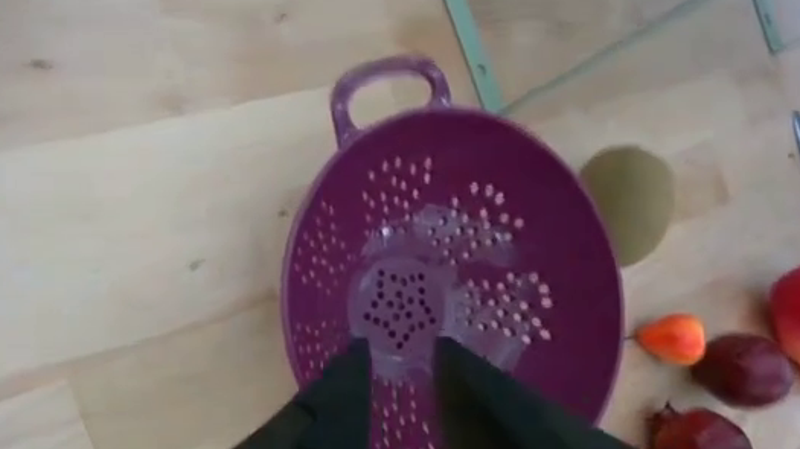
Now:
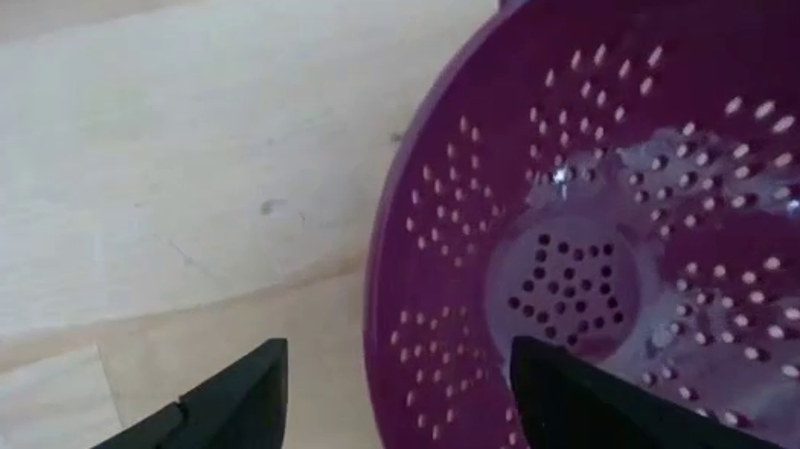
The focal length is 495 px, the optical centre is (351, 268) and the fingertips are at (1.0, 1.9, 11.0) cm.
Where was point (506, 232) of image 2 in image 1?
[357, 270]
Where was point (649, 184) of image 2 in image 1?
[439, 234]
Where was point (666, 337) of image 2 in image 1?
[462, 328]
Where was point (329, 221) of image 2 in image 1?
[240, 272]
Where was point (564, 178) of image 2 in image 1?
[389, 233]
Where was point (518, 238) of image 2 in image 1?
[365, 273]
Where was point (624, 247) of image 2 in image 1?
[430, 274]
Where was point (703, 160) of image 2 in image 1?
[465, 219]
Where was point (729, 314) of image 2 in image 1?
[493, 309]
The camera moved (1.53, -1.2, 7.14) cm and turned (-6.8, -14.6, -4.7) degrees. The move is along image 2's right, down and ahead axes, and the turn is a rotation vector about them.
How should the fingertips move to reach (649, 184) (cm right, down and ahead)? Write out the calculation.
Match in image 1: (439, 234)
Lens distortion: small
Corrected for the turn = (439, 234) rotated by (6.8, 14.6, 4.7) degrees = (586, 182)
Parallax in x = 586 - 649 = -63 px
Pixels from centre = 586 - 351 = 235 px
Depth = (focal length × move right - pixels from centre × move ahead) / parallax = (495 × 1.53 - 235 × 7.14) / (-63) = (757.35 - 1677.9) / (-63) = -920.55 / (-63) = 14.6 cm
Right of the camera = (x - centre x) × depth / focal length = (649 - 351) × 14.6 / 495 = 8.8 cm
Down from the camera = (y - centre y) × depth / focal length = (184 - 268) × 14.6 / 495 = -2.5 cm
From the fingertips = (right, down, depth) - fingertips = (8.8, -2.5, 14.6) - (1.0, 1.9, 11.0) = (7.8, -4.4, 3.6) cm
Between the fingers? no
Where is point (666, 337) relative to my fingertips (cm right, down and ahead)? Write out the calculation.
Match in image 1: (462, 328)
Lens distortion: small
Corrected for the turn = (462, 328) rotated by (6.8, 14.6, 4.7) degrees = (601, 287)
Parallax in x = 601 - 666 = -65 px
Pixels from centre = 601 - 351 = 250 px
Depth = (focal length × move right - pixels from centre × move ahead) / parallax = (495 × 1.53 - 250 × 7.14) / (-65) = (757.35 - 1785) / (-65) = -1027.65 / (-65) = 15.8 cm
Right of the camera = (x - centre x) × depth / focal length = (666 - 351) × 15.8 / 495 = 10.1 cm
Down from the camera = (y - centre y) × depth / focal length = (337 - 268) × 15.8 / 495 = 2.2 cm
From the fingertips = (right, down, depth) - fingertips = (10.1, 2.2, 15.8) - (1.0, 1.9, 11.0) = (9.1, 0.3, 4.8) cm
Between the fingers? no
